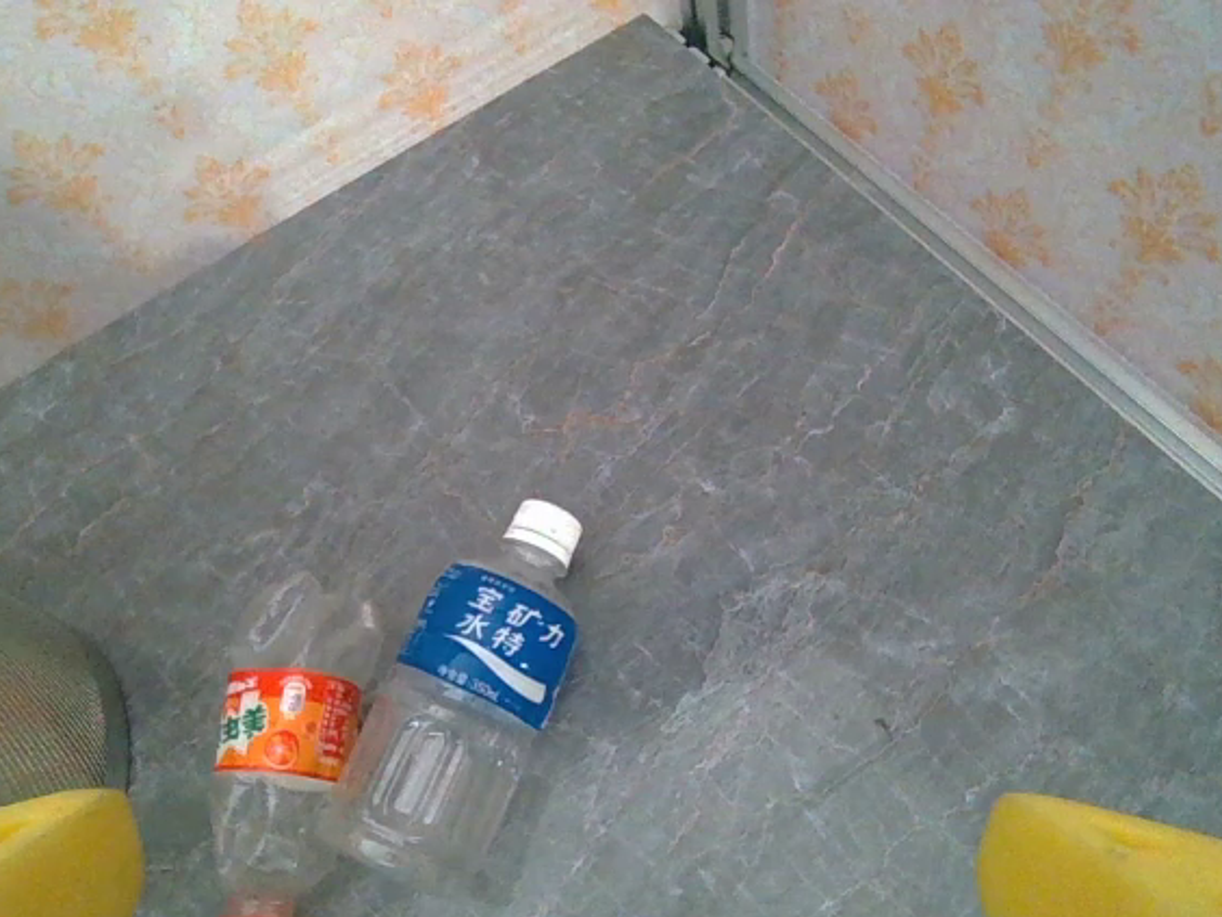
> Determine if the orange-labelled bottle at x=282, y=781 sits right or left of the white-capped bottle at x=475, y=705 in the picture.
left
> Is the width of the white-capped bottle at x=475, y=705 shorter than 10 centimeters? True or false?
true
